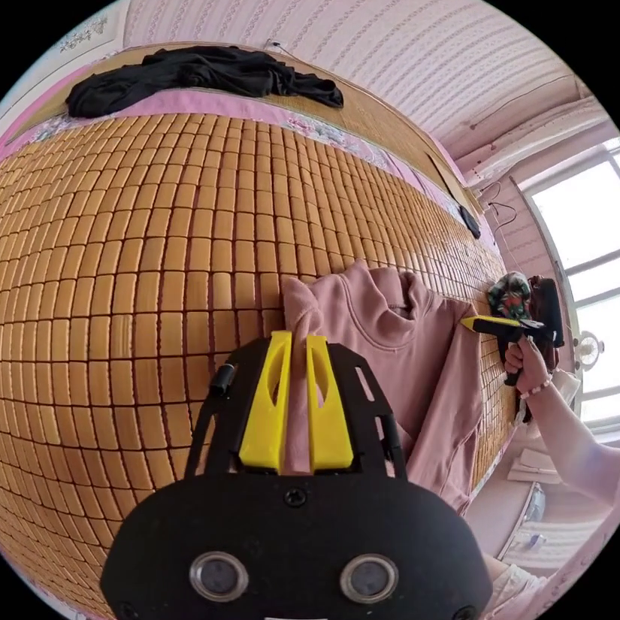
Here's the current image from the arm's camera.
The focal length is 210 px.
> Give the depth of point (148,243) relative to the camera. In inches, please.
Approximately 6.4 inches
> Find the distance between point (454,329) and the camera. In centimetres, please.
Approximately 29.7 centimetres
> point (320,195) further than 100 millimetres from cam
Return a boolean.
True
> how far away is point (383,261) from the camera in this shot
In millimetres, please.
Approximately 309 millimetres
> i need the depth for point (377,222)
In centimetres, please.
Approximately 33.7 centimetres
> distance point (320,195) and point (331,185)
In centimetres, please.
Approximately 4.4 centimetres
